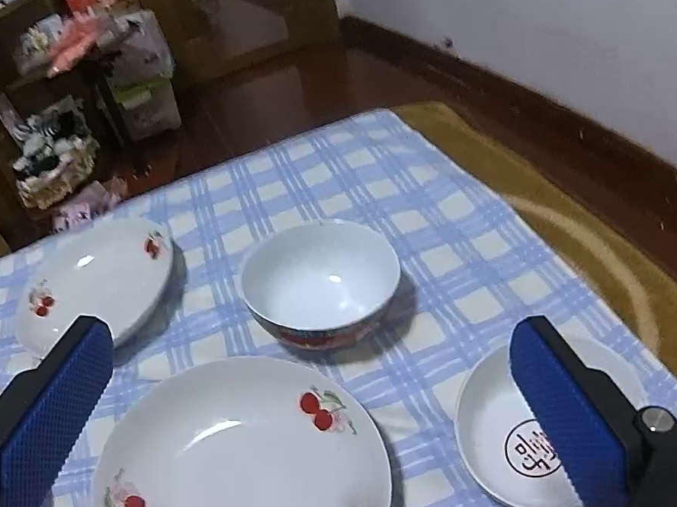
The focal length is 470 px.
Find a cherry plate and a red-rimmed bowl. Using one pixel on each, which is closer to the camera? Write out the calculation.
Cherry plate: pixel (246, 487), depth: about 24.9 cm
Red-rimmed bowl: pixel (322, 289), depth: about 36.8 cm
Depths: 24.9 < 36.8
Closer: cherry plate
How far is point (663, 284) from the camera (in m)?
0.306
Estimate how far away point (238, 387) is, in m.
0.302
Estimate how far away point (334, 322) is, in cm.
34.7
